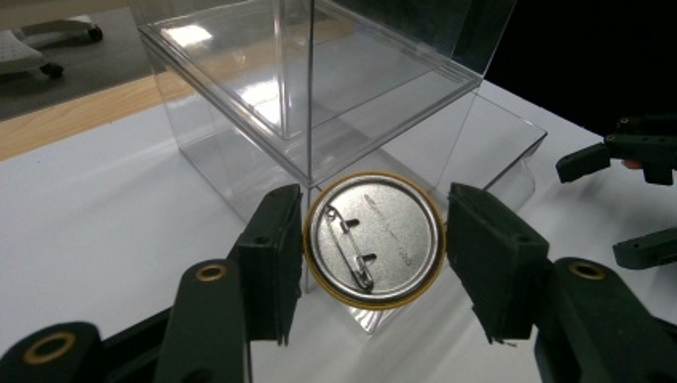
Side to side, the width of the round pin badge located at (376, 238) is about 35 millimeters.
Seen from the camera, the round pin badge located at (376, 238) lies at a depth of 91 millimeters.
